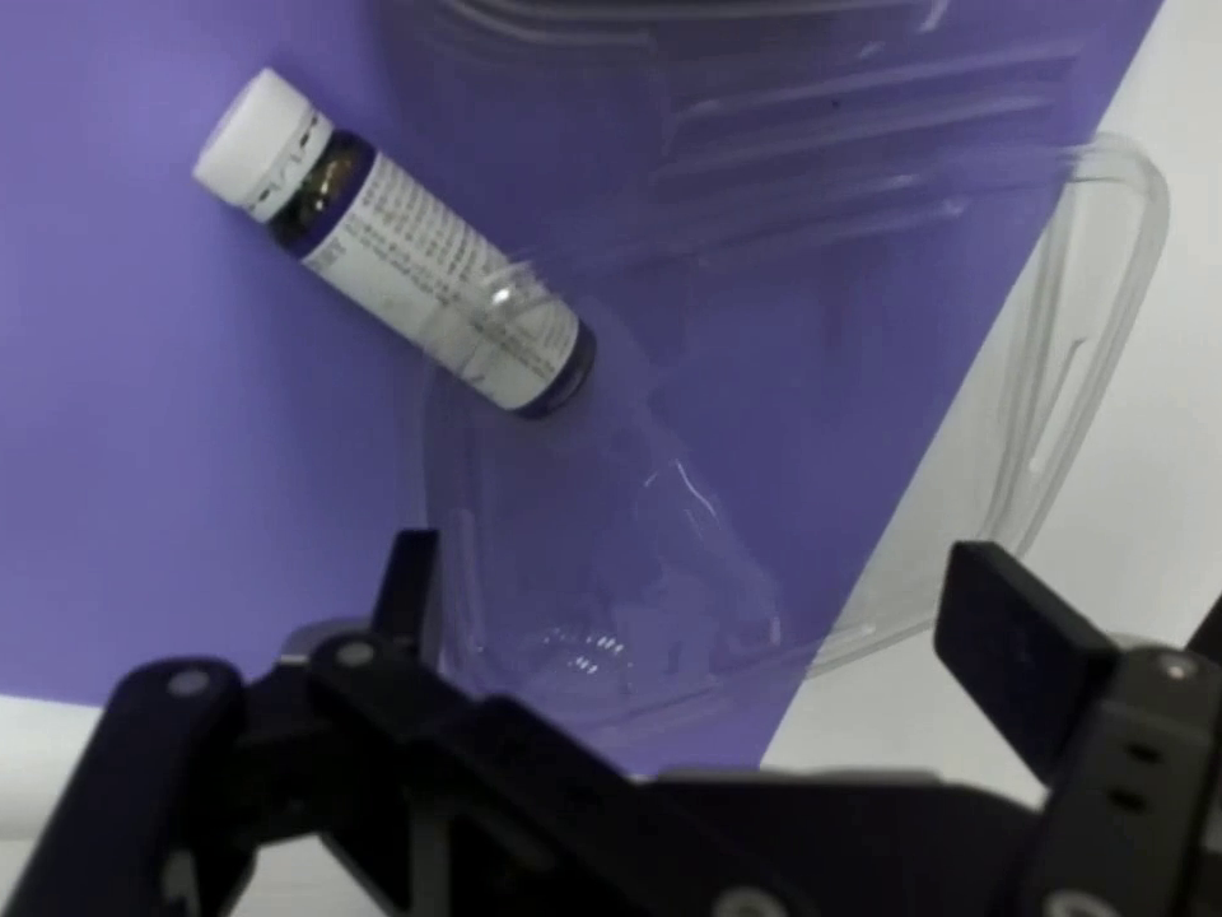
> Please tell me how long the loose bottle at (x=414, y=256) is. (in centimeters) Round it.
8 cm
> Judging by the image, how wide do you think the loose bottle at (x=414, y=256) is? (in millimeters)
24 mm
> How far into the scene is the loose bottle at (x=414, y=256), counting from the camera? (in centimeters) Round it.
16 cm
